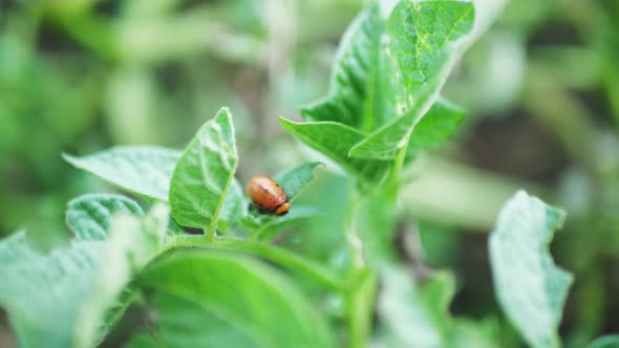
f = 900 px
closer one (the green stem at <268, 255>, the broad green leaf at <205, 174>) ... The broad green leaf
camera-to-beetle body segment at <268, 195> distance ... 0.179 m
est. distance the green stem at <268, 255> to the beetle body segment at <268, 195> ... 0.012 m
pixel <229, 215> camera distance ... 0.169 m
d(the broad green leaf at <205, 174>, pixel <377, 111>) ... 0.042 m
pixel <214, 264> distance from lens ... 0.156 m
